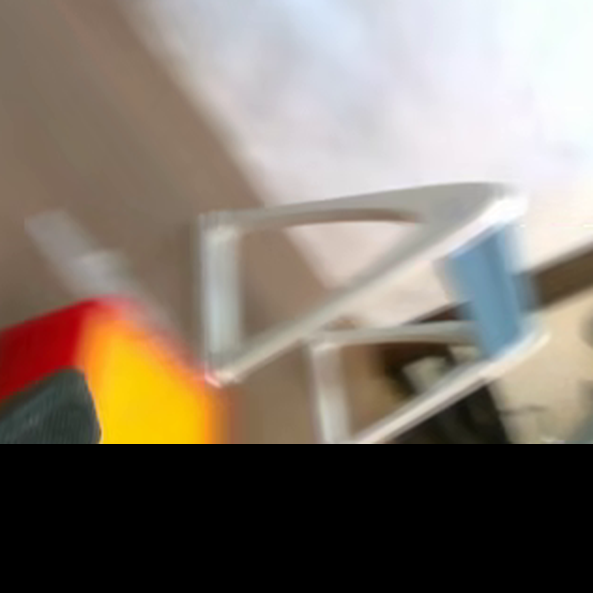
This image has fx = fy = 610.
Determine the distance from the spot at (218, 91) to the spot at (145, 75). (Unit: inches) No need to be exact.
8 inches.
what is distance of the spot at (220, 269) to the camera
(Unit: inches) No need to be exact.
21 inches.
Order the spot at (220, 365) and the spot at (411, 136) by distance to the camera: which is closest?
The spot at (220, 365).
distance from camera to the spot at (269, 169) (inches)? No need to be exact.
31 inches.
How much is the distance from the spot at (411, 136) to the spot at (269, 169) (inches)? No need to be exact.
8 inches.
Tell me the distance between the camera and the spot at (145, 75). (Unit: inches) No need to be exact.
20 inches.
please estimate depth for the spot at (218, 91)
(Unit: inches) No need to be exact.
28 inches.
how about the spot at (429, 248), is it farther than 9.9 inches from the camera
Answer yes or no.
Yes.
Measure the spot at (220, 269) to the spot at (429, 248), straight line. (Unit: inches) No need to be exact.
7 inches.
